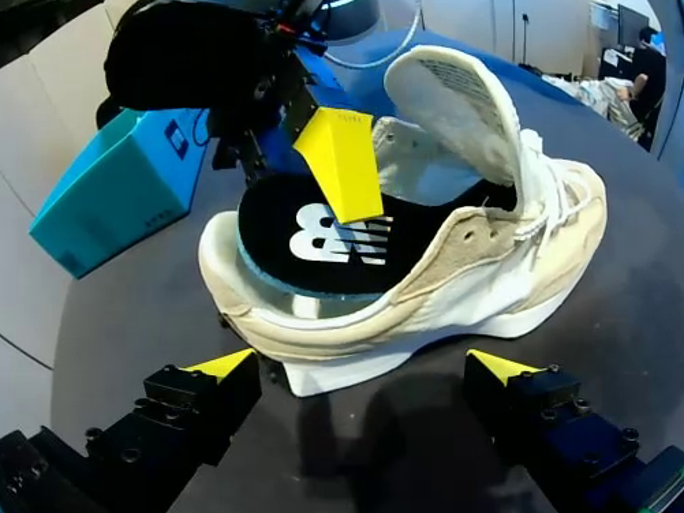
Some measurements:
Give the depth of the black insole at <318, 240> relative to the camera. 12 centimeters
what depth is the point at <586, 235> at 14 centimeters
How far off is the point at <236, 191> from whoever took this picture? 35 centimeters
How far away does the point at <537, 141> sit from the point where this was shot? 13 centimeters
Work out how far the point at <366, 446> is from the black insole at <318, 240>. 13 centimeters
